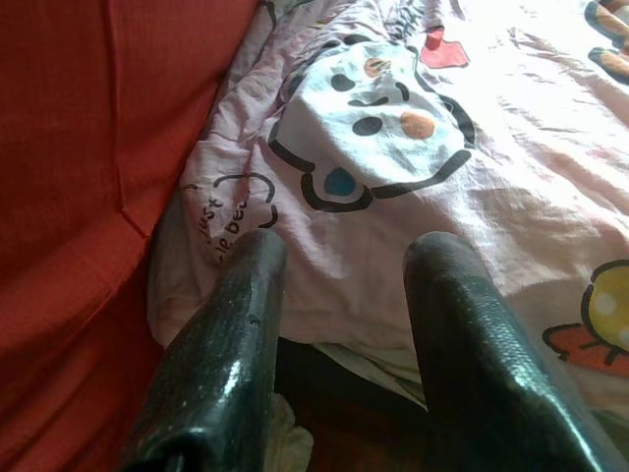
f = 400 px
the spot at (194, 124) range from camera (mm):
405
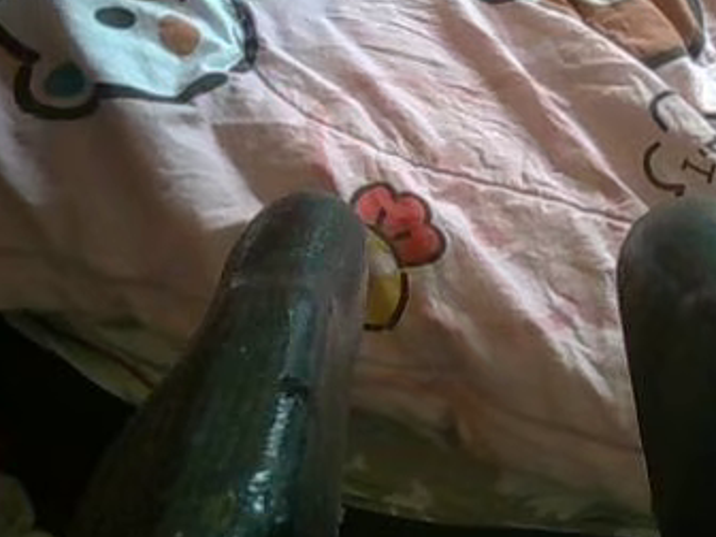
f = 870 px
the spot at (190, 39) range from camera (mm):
543
